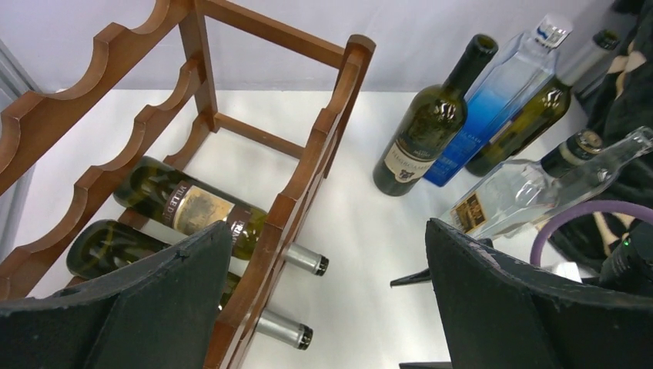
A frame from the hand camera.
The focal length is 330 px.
> Which edge should a side-to-side scan start from, right or left, if the wine bottle @ (109, 245) is meant to come after the blue bottle @ (513, 78)?
Options: left | right
right
> To widen the gap between the blue bottle @ (513, 78) and the wine bottle @ (109, 245) by moving only the blue bottle @ (513, 78), should it be shoved left or right in the image?
Options: right | left
right
> If the items were listed from top to bottom as they appear in the image, would the wine bottle @ (109, 245) come after the blue bottle @ (513, 78)?
Options: no | yes
yes
> Which has less clearance from the photo's bottom edge, the wine bottle @ (109, 245) or the blue bottle @ (513, 78)?
Options: the wine bottle | the blue bottle
the wine bottle
